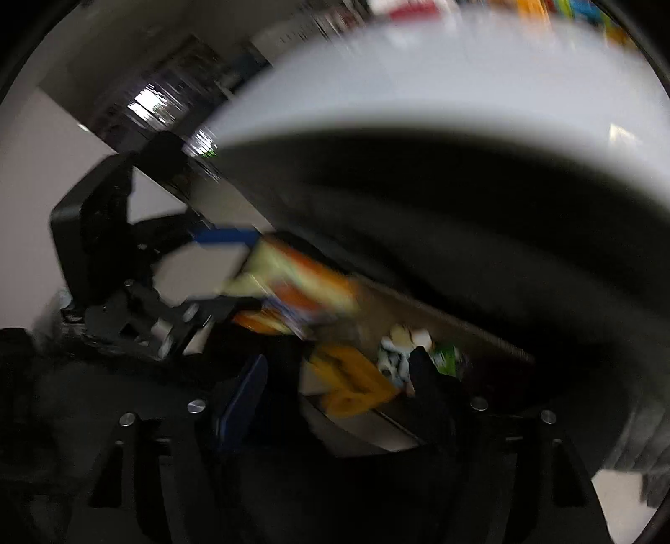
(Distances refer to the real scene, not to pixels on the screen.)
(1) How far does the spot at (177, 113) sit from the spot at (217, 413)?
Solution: 508.3 centimeters
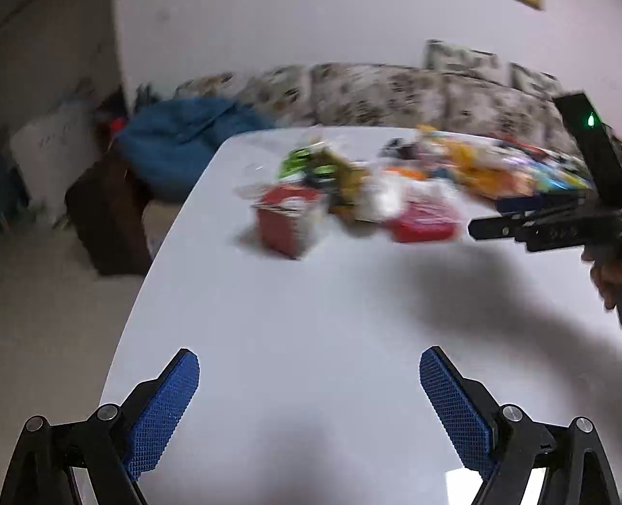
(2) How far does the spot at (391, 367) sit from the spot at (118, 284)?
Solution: 167.3 centimeters
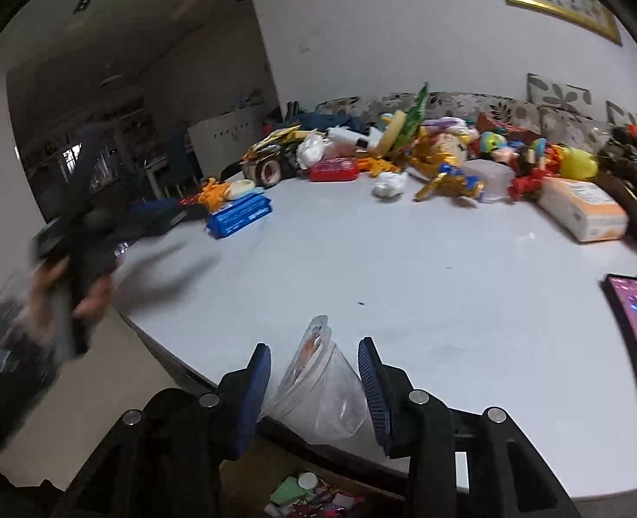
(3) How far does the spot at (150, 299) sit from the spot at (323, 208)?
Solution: 26.1 centimeters
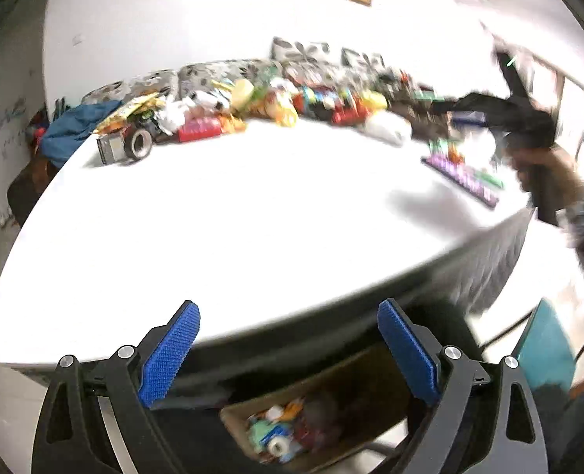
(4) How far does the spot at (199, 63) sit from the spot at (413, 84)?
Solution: 232.0 centimeters
